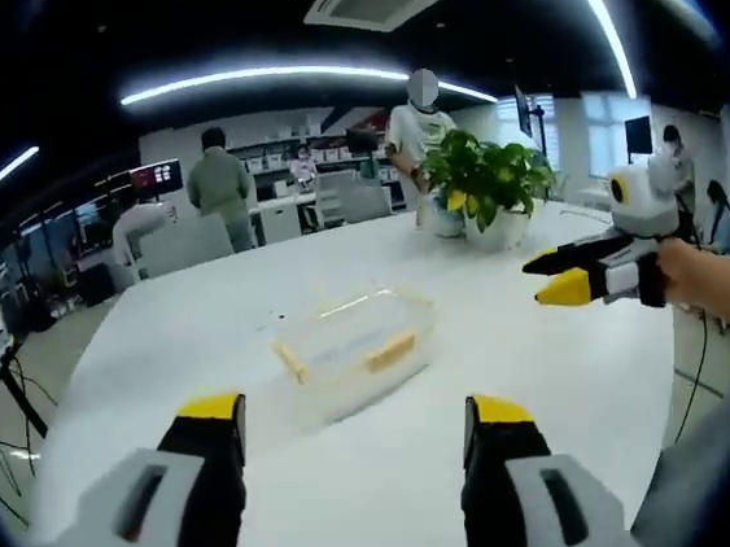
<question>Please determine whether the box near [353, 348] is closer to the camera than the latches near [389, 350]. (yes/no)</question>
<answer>No.</answer>
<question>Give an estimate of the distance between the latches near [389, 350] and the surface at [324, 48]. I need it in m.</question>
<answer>Around 3.935 meters, point to point.</answer>
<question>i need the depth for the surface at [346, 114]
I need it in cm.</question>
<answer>About 547.9 centimeters from the camera.</answer>
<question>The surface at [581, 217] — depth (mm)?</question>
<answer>Estimated at 1042 millimeters.</answer>
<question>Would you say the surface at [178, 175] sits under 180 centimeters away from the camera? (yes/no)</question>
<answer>No.</answer>
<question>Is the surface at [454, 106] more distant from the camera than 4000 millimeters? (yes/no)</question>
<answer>Yes.</answer>
